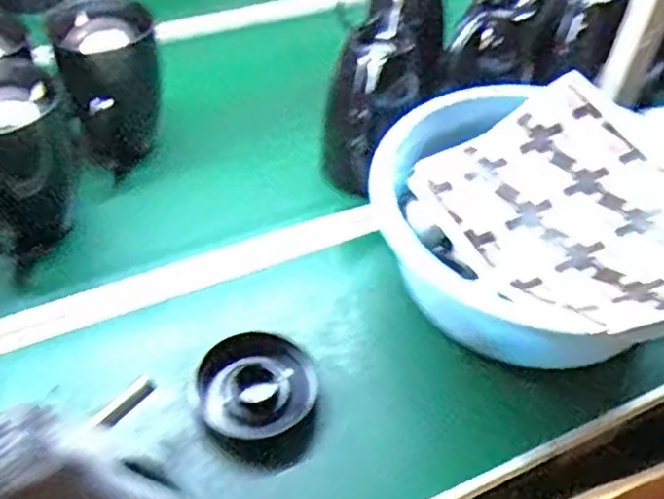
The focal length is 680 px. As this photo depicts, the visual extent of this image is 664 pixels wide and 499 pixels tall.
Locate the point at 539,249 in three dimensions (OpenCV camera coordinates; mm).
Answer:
(223, -1, 726)

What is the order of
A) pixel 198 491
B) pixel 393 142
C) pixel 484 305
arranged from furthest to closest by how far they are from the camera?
pixel 393 142, pixel 484 305, pixel 198 491

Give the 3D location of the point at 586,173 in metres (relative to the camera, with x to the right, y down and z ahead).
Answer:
(0.296, -0.088, 0.786)

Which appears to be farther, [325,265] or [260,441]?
[325,265]

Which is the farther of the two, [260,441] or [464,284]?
[464,284]

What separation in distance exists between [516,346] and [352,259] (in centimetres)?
22.9

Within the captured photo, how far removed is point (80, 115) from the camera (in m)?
0.78

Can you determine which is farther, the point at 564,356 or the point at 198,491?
the point at 564,356

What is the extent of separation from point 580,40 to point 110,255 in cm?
71.1

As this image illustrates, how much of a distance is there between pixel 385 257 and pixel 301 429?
260mm

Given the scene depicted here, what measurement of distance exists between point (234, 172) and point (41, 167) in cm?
31.2

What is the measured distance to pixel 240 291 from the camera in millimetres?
762

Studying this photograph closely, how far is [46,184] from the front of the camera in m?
0.80

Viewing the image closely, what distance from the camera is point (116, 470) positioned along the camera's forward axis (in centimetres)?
24.6

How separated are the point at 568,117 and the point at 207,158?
500 mm

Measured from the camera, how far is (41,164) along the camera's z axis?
2.539ft

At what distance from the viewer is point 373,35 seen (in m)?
0.83

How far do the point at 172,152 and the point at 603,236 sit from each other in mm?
575

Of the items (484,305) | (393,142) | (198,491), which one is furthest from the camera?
(393,142)

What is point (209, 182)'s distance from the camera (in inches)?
38.67

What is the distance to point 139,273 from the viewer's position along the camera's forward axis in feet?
2.57

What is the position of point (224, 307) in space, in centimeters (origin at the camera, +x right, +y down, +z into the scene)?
(-11.7, 6.3, 73.8)

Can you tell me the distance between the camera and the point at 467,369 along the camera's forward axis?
75.2cm
